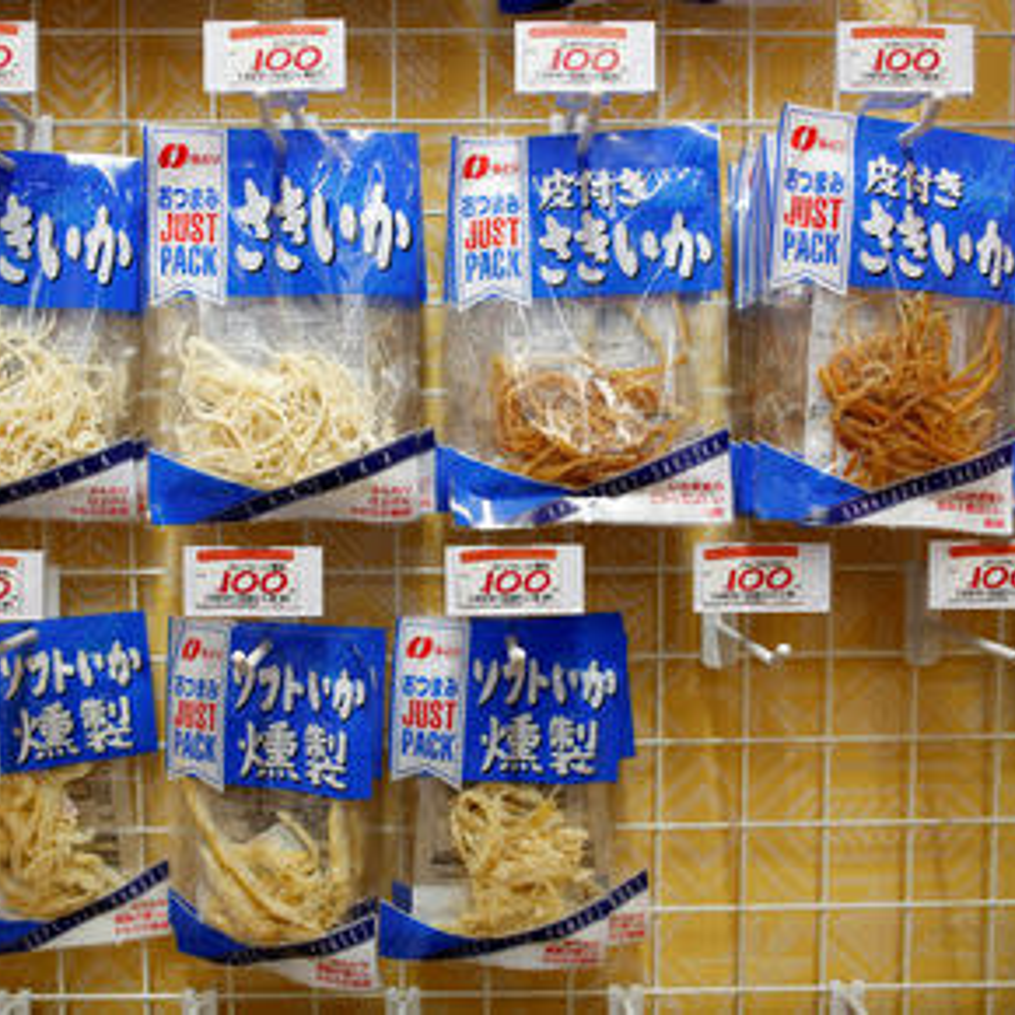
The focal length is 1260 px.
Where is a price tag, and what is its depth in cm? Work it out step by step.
Pixel: (582, 57)
Edge pixels: (516, 57), (652, 57)
Apparent size = 652 − 516 = 136 px
True size ≈ 6.0 cm
Distance = focal length × true size ÷ apparent size = 1260 × 6.0 ÷ 136 = 55.6 cm
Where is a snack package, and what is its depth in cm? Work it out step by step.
Pixel: (887, 327)
Edge pixels: (883, 523), (890, 124)
Apparent size = √((890 − 883)² + (523 − 124)²) = 399 px
True size ≈ 18.3 cm
Distance = focal length × true size ÷ apparent size = 1260 × 18.3 ÷ 399 = 57.8 cm
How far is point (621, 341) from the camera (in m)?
0.58
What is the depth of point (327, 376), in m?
0.57
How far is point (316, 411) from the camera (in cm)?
56.8
